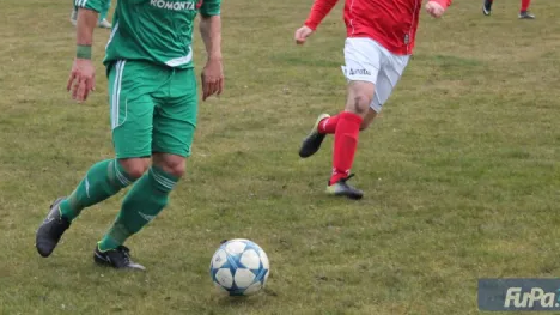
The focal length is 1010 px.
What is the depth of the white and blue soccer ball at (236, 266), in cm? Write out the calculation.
Opposite edges: (209, 266), (269, 266)
Actual span ≈ 28.2 cm
Apparent span = 269 − 209 = 60 px
Distance = focal length × actual span / apparent span = 1010 × 28.2 / 60 = 474.7 cm
